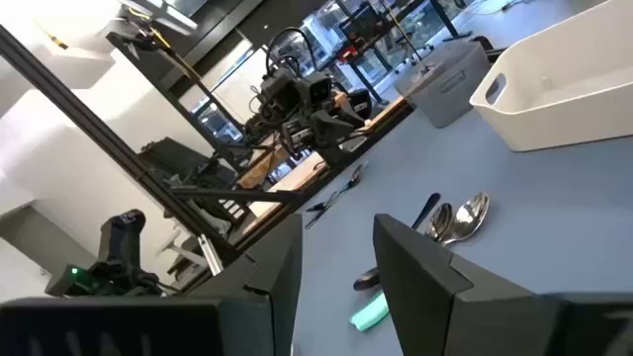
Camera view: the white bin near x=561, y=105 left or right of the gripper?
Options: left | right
right
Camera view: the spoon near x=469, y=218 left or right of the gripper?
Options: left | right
right
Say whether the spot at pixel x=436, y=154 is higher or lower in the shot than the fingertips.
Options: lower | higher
higher
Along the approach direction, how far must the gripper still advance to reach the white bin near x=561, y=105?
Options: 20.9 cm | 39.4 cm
20.9 cm
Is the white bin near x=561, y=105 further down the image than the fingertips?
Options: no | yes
no
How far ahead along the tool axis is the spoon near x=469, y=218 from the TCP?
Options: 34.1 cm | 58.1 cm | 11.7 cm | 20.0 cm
20.0 cm
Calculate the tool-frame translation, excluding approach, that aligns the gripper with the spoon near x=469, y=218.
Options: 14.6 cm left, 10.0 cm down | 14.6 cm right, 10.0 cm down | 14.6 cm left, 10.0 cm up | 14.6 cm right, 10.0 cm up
14.6 cm right, 10.0 cm down
